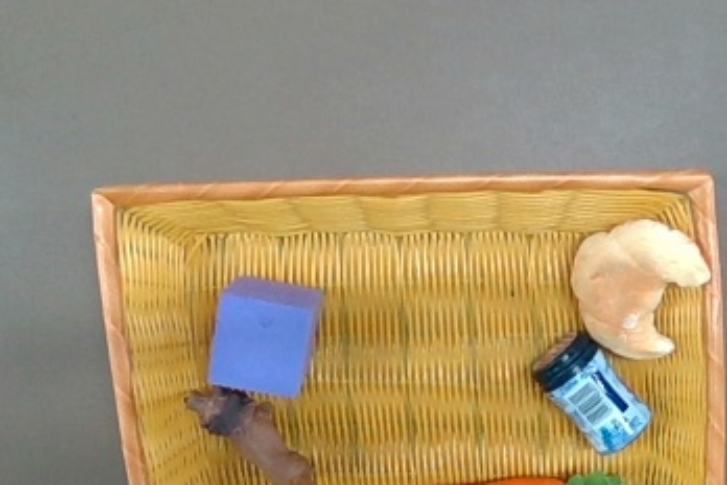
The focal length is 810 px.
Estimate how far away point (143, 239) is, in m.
0.530
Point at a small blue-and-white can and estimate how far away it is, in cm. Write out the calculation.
Position in the image: (596, 394)
Endpoints: (556, 351), (633, 440)
Apparent span = √((633 - 556)² + (440 - 351)²) = 118 px
True span ≈ 8.1 cm
Distance from the camera = focal length · true span / apparent span = 810 · 8.1 / 118 = 55.6 cm
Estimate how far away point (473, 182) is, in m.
0.503
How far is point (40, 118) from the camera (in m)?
0.562
